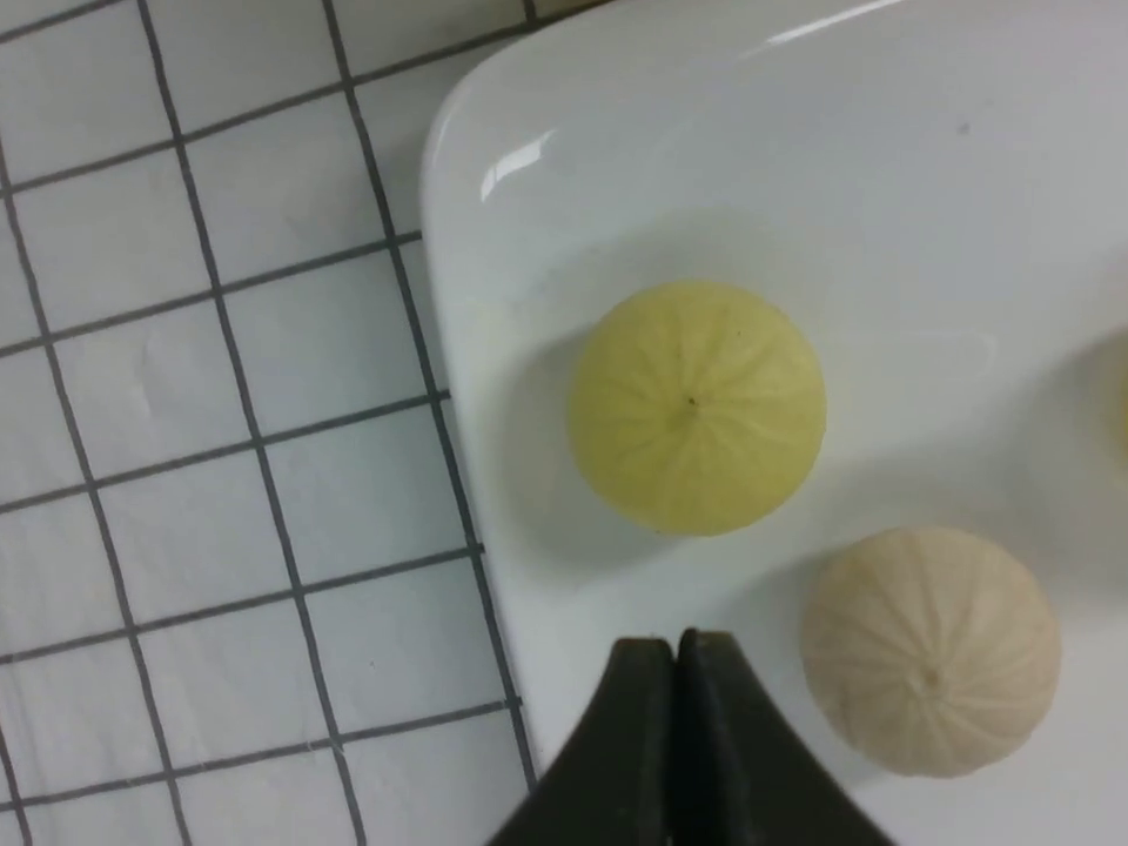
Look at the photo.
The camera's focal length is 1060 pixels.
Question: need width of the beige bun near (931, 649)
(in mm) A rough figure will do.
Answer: About 50 mm

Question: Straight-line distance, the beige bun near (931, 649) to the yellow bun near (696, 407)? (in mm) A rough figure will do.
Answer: About 63 mm

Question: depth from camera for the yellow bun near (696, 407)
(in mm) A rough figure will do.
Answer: About 205 mm

